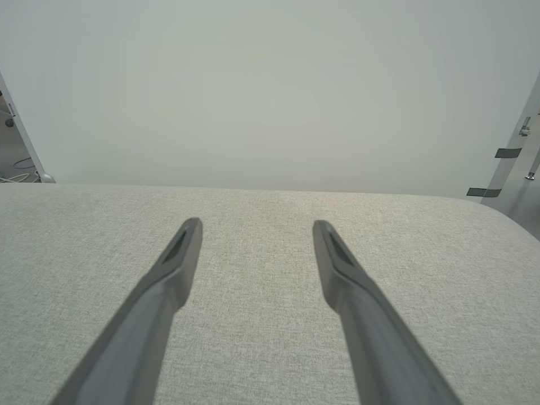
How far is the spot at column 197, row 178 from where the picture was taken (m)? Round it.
0.71 m
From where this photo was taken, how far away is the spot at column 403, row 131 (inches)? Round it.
23 in
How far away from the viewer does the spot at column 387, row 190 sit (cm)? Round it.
66 cm
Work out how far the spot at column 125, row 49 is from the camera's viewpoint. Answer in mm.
559 mm
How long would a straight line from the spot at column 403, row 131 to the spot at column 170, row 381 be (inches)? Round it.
23 in
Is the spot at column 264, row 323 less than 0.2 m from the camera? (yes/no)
No
